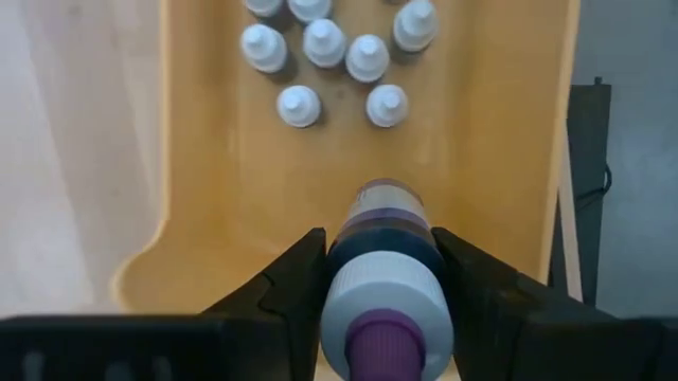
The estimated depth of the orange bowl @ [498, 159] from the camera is 13.3 centimetres.
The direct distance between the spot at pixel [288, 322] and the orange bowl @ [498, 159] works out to 10.7 centimetres.
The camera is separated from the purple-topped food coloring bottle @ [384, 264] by 6.7 centimetres.
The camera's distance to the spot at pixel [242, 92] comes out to 18.0 centimetres.
